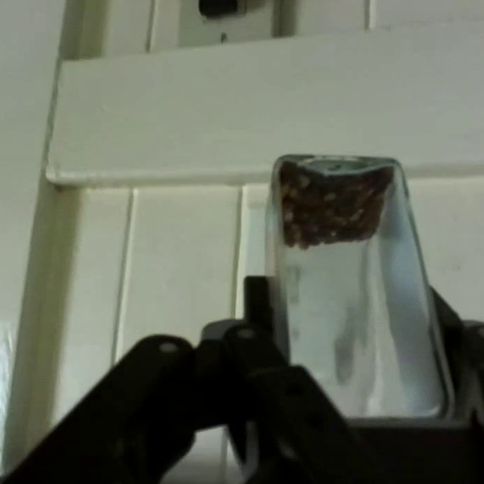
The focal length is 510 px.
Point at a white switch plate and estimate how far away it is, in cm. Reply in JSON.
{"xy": [249, 26], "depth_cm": 37.2}
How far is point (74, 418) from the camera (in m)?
0.094
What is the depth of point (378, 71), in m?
0.330
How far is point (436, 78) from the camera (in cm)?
32.0
